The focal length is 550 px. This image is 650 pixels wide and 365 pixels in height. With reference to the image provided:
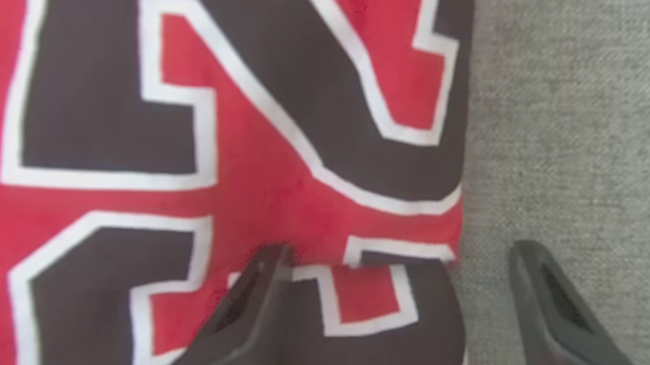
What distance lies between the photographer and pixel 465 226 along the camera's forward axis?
4.07 inches

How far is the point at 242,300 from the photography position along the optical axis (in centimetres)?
9.6

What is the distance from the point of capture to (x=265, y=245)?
0.107 metres

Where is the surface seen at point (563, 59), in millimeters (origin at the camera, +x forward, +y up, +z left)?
(100, 23, -45)

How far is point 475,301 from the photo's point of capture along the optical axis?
0.333 feet

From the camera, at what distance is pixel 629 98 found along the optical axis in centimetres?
9.6

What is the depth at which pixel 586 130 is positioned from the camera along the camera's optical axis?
9.8 centimetres

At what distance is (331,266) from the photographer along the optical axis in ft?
0.346

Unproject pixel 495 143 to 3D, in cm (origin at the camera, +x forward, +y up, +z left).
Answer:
(10.3, 0.8, -3.3)

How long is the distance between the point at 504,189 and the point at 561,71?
2.4 centimetres

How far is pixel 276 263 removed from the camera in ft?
0.333

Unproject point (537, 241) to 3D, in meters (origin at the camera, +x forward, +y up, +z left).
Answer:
(0.097, -0.011, -0.039)

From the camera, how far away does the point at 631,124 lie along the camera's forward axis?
0.095m
